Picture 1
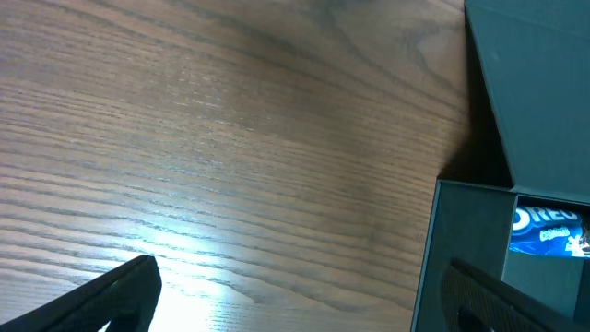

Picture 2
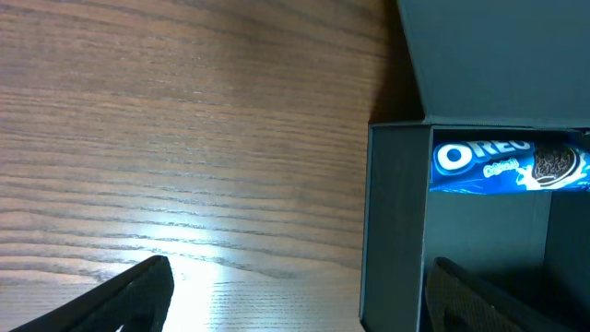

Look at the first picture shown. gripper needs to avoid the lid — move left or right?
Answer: left
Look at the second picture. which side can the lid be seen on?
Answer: right
